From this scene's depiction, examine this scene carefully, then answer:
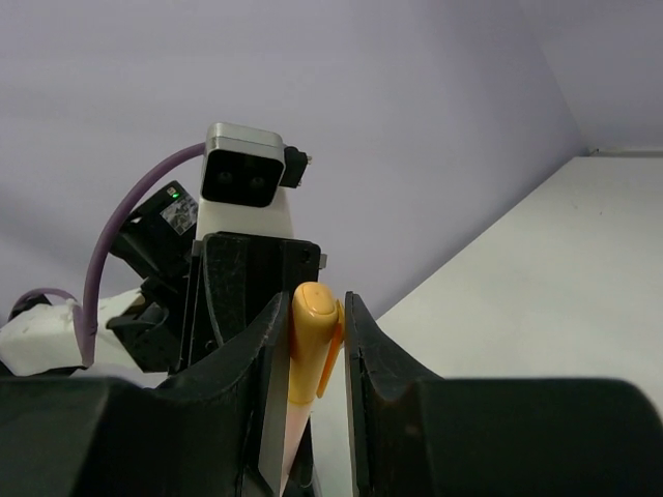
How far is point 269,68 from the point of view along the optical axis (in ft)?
2.125

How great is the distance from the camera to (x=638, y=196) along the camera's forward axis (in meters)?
0.550

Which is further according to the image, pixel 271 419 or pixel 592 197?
pixel 592 197

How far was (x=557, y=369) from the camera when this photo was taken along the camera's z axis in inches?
16.78

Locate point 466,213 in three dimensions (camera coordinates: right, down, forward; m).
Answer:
(0.257, -0.073, 0.791)

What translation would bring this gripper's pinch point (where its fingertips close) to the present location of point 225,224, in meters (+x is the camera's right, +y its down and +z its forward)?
(-0.055, -0.034, 0.080)

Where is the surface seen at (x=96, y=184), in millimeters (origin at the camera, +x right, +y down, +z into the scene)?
(-366, -103, 627)

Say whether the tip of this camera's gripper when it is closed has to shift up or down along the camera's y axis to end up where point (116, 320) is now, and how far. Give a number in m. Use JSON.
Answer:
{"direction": "down", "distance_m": 0.035}

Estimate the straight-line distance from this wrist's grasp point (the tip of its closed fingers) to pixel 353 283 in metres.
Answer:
0.634

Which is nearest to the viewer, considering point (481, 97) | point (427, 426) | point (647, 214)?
point (427, 426)

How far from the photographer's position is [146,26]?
589 mm

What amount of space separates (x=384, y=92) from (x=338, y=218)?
0.231 meters

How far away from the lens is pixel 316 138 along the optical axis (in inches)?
27.31

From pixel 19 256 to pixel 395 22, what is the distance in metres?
0.710

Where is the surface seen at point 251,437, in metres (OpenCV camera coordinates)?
(-0.016, 0.036, 0.079)

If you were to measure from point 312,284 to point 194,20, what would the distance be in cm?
61.3

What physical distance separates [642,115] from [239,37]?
0.657 meters

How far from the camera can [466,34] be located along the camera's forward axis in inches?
27.65

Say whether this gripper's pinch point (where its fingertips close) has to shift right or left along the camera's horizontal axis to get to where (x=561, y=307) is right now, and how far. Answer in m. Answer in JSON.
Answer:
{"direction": "right", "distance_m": 0.278}

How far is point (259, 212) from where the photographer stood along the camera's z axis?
24.3 centimetres

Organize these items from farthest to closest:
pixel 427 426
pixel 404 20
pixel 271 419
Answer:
pixel 404 20 → pixel 271 419 → pixel 427 426

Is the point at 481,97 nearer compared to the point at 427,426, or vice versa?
the point at 427,426

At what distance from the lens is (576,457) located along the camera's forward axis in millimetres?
30

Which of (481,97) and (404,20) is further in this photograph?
(481,97)

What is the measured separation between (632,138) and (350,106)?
0.493m

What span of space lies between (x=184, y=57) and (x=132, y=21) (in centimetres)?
8.3

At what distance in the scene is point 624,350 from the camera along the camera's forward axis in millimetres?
397
